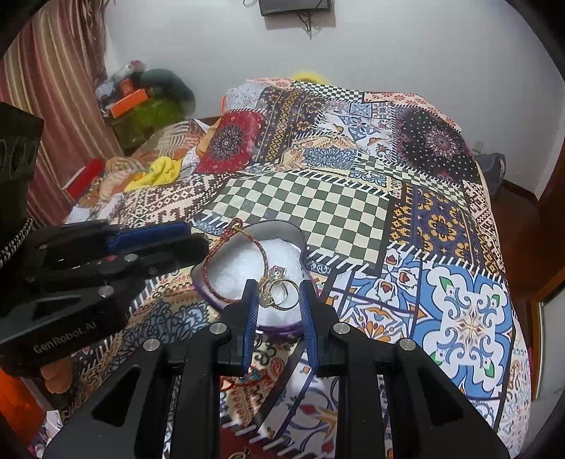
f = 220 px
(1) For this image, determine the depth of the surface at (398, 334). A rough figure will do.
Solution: 142 millimeters
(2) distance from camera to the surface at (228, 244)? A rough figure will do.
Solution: 182 millimeters
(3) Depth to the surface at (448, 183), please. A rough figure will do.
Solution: 373 millimeters
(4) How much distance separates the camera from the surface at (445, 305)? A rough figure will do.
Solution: 146 millimeters
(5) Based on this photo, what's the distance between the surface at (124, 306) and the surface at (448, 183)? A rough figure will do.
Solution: 569 millimeters
